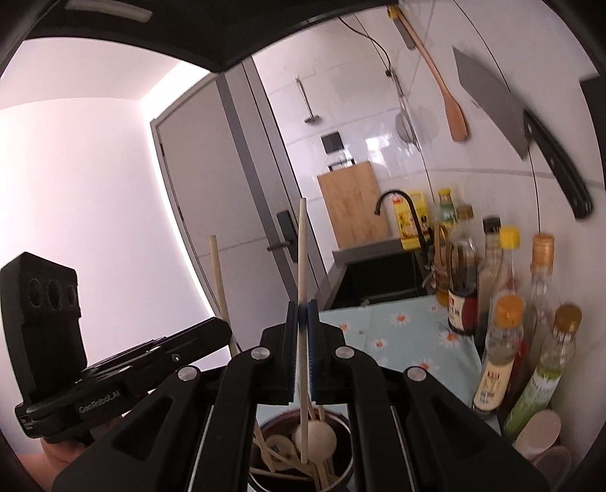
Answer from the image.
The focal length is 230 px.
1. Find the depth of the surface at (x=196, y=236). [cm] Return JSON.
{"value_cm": 144.5}
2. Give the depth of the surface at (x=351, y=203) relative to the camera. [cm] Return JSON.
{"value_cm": 101.7}
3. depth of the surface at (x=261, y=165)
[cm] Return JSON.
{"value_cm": 114.2}
